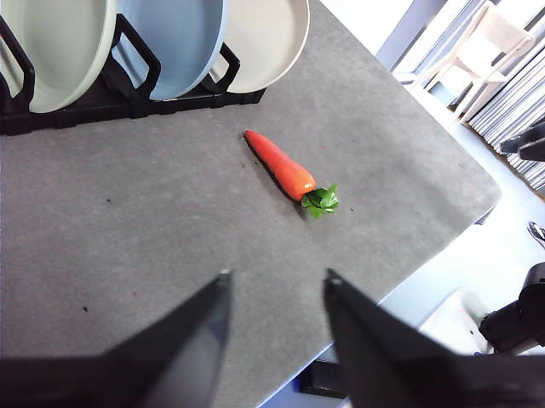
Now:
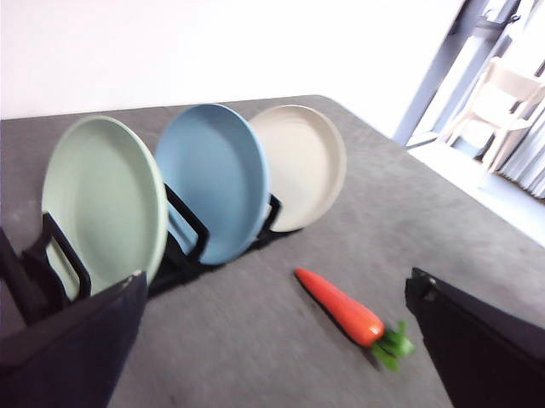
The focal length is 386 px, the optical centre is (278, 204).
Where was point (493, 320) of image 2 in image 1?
on the gripper
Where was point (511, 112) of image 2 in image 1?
[492, 64]
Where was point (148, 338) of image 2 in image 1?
[91, 151]
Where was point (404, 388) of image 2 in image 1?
[324, 238]
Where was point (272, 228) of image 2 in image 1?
[228, 89]
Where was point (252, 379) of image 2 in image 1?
[187, 202]
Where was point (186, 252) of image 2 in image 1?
[136, 86]
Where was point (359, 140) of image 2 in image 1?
[334, 40]
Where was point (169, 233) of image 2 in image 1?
[122, 68]
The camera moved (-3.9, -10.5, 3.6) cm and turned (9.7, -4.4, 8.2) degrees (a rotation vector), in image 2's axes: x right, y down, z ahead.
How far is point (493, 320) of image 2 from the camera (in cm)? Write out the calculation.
Match in image 1: it moves with the camera, so can't triangulate
Depth ≈ 9.3 cm
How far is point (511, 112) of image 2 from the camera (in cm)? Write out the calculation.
Match in image 1: (492, 64)
Lens distortion: small
Corrected for the turn = (492, 64) rotated by (-9.7, 4.4, -8.2) degrees = (502, 99)
Disparity in y = 99 - 112 = -13 px
Pixels from centre = 99 - 204 = -105 px
Depth = (focal length * move down - pixels from centre * move ahead) / disparity = (386 * (-10.5) - (-105) * 3.6) / (-13) = (-4053 - (-378)) / (-13) = -3675 / (-13) = 282.7 cm
